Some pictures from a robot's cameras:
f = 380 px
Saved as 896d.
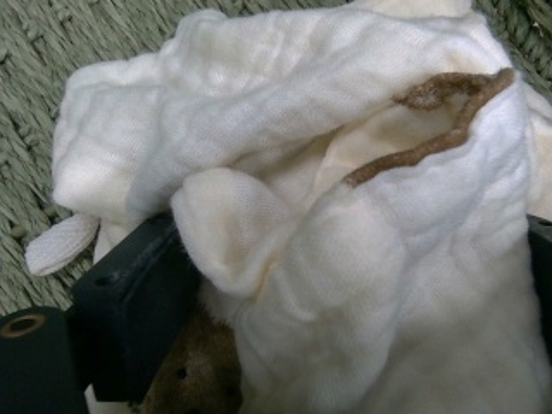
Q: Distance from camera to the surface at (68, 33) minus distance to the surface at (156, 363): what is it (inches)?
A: 1.7
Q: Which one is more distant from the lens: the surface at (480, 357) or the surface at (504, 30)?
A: surface at (504, 30)
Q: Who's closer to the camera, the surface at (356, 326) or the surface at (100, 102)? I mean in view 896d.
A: surface at (356, 326)
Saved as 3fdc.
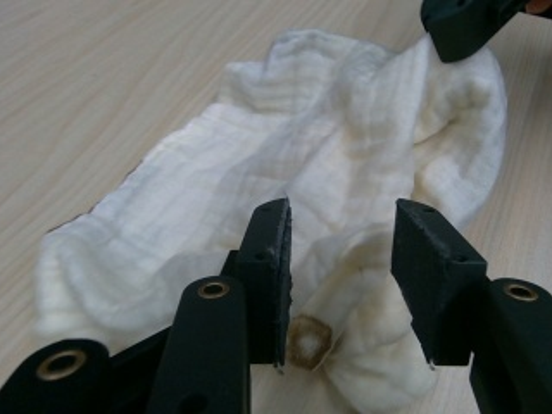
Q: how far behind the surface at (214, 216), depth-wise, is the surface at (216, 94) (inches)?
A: 2.0
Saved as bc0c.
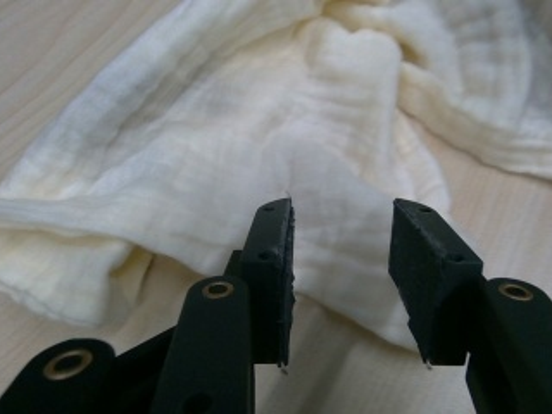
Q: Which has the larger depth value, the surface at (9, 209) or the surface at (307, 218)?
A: surface at (307, 218)
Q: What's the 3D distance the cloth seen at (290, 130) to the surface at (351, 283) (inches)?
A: 2.7
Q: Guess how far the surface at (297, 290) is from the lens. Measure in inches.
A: 4.9
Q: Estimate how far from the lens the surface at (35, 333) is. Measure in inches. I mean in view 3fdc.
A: 6.1
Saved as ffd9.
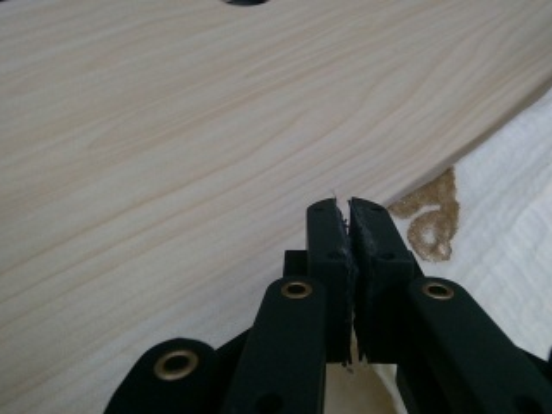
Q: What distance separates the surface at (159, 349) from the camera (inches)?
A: 2.5
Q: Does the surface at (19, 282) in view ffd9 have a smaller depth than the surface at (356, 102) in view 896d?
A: no
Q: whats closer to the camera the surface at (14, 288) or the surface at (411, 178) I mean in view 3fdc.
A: surface at (411, 178)
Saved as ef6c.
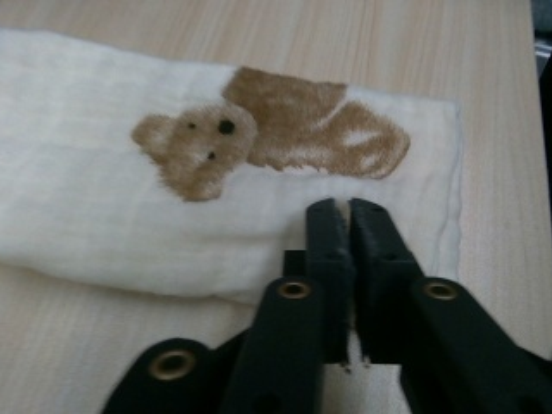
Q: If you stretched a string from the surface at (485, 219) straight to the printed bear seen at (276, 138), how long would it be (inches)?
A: 3.1
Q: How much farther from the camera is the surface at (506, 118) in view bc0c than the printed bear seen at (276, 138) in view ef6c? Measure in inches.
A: 1.3
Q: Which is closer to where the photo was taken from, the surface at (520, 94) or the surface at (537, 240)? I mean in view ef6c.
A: surface at (537, 240)
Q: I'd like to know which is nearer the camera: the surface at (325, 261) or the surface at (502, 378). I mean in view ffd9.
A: surface at (502, 378)
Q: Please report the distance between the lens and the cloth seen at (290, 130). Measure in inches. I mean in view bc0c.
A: 6.1
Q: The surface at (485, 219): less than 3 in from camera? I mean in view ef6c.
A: no
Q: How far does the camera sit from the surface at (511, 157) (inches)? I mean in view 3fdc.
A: 7.4
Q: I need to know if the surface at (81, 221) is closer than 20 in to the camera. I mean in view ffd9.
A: yes
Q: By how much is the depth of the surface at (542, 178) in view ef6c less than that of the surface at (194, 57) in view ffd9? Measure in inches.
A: 4.7
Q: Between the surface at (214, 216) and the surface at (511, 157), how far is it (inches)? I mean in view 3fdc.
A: 6.2
